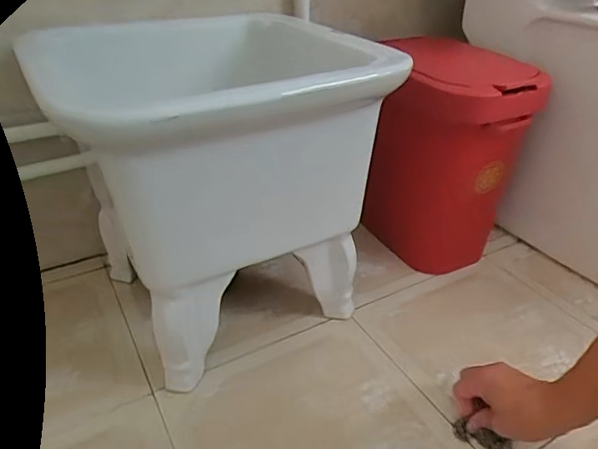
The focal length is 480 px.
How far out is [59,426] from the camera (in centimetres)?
55.2

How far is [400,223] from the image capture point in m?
0.733

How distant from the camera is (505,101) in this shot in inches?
25.20

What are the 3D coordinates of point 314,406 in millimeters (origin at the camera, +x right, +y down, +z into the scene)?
(19, 231, 604)

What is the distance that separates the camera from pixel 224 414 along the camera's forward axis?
0.588m

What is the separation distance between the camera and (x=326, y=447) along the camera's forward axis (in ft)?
1.822

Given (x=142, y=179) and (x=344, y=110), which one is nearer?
(x=142, y=179)

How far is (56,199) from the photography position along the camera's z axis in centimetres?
75.4

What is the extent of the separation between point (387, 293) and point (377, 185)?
0.678 ft

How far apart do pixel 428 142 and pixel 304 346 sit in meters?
0.332

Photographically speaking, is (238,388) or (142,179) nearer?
(142,179)

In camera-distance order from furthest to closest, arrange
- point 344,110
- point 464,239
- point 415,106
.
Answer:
point 464,239
point 415,106
point 344,110

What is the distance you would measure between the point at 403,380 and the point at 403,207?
0.247 m

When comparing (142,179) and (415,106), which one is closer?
(142,179)

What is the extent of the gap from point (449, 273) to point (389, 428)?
0.333 m

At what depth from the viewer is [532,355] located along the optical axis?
66.8 cm

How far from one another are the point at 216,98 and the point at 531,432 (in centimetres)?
46.2

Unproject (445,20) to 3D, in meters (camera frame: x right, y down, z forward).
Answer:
(0.319, -0.443, 1.032)

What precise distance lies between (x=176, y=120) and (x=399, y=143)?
32.6 cm

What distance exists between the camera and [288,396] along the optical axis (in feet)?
2.018

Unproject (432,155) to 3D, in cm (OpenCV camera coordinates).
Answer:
(18.4, -9.5, 65.5)

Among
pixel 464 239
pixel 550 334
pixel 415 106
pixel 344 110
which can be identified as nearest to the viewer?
pixel 344 110

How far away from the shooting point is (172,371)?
0.596 m
